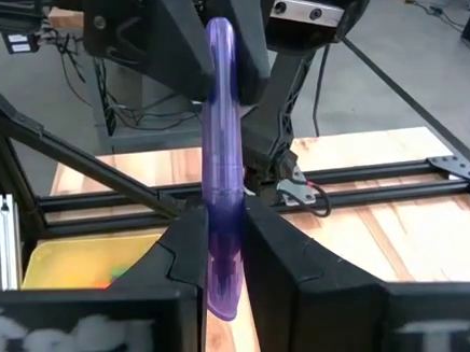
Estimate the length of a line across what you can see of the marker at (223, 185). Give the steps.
True size ~ 8.7 cm
Endpoints: (223, 17), (223, 319)
Size in the image = 319 - 17 = 302 px
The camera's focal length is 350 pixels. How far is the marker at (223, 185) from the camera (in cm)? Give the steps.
Depth = focal length * true size / size in the image = 350 * 8.7 / 302 = 10.1 cm
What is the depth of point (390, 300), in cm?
3.7
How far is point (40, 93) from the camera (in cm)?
233.3
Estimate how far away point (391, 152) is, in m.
0.680
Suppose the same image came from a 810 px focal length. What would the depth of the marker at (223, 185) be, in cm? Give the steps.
Depth = focal length * true size / size in the image = 810 * 8.7 / 302 = 23.3 cm
